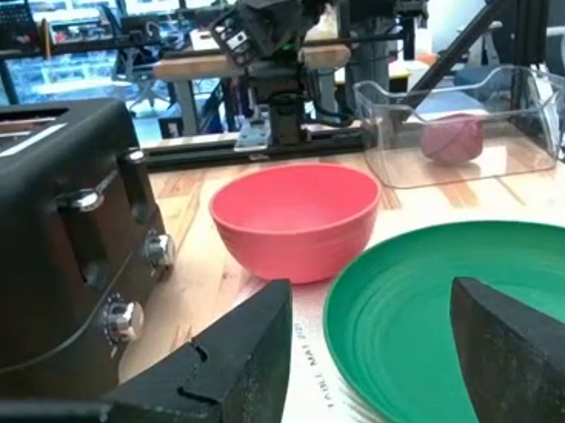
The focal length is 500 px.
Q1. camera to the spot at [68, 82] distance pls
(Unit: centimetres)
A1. 387.8 cm

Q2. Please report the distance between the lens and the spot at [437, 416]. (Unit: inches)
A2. 11.3 in

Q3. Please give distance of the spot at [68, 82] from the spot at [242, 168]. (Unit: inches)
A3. 141.1 in

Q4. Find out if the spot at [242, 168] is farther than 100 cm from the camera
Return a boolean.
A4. False

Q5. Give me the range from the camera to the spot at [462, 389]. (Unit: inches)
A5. 12.0 in

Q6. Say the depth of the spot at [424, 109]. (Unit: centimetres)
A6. 67.1 cm

